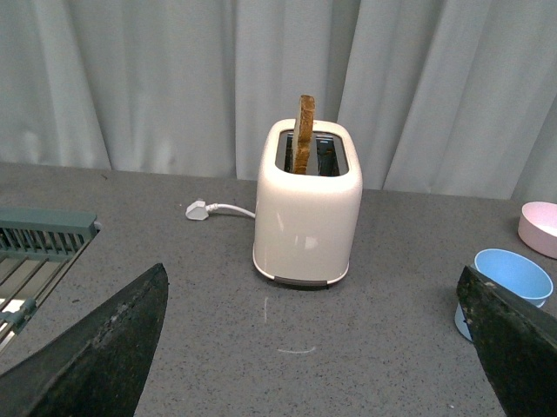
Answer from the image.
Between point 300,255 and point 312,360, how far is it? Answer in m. About 0.124 meters
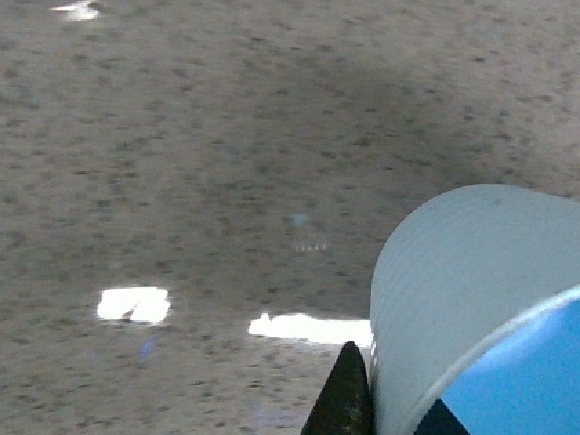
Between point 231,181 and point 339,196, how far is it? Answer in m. About 0.034 meters
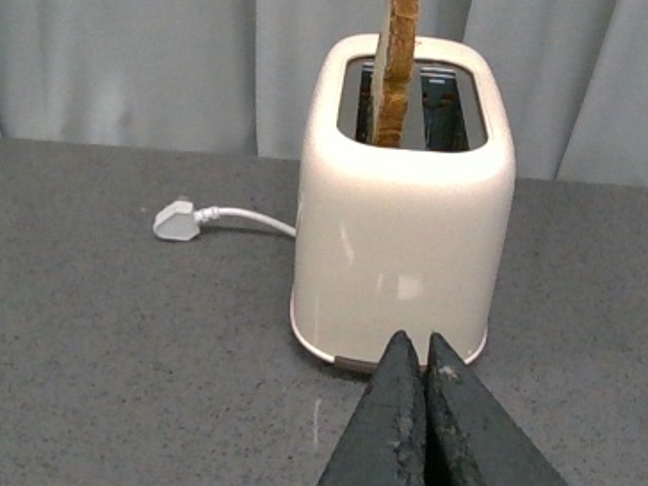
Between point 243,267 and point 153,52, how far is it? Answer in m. About 0.253 meters
